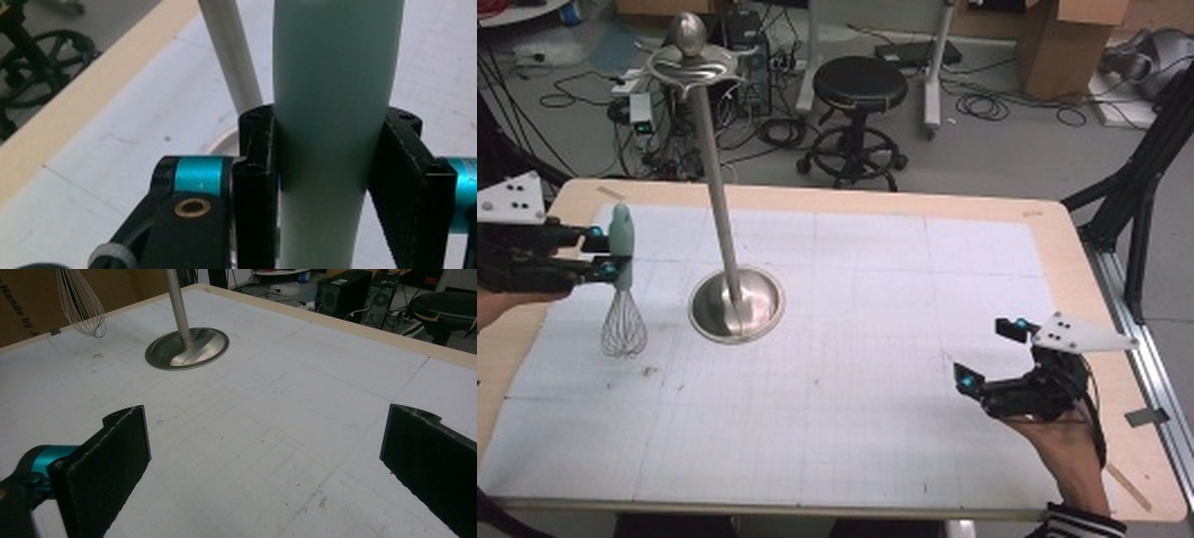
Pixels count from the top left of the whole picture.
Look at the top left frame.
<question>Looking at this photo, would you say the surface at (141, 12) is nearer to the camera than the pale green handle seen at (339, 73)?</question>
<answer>No.</answer>
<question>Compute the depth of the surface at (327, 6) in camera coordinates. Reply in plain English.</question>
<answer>From the lens, the surface at (327, 6) is about 7.5cm away.</answer>
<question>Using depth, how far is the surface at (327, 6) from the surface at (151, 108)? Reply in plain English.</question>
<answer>The distance separating the surface at (327, 6) and the surface at (151, 108) is roughly 38.3cm.</answer>
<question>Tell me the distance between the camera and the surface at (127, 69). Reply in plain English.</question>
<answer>Along the camera's viewing axis, the surface at (127, 69) is 49.4cm out.</answer>
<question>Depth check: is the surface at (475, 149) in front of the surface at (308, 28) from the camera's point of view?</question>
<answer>No.</answer>
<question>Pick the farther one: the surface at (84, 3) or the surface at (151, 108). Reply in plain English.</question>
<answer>Seen from the camera, of the surface at (84, 3) and the surface at (151, 108) the further one is the surface at (84, 3).</answer>
